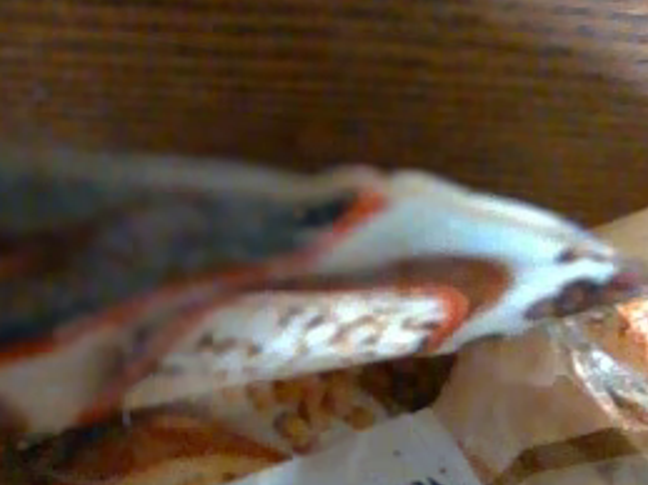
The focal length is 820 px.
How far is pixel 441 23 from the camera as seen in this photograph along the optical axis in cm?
8.4

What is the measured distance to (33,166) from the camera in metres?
0.084

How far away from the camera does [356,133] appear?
0.087 m

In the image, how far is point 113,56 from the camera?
0.081 metres

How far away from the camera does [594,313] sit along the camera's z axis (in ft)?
0.309

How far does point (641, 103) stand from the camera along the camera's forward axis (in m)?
0.089

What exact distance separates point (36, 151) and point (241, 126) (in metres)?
0.022

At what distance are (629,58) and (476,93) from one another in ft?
0.050

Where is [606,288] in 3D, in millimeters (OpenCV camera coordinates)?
(30, 5, 93)

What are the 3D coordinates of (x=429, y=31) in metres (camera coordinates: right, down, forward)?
(0.010, -0.020, 0.084)

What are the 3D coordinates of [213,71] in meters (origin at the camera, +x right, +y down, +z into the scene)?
(-0.011, -0.017, 0.083)

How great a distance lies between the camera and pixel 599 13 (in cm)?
8.6

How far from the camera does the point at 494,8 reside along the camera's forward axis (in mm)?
84

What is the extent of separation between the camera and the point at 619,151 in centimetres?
9.1
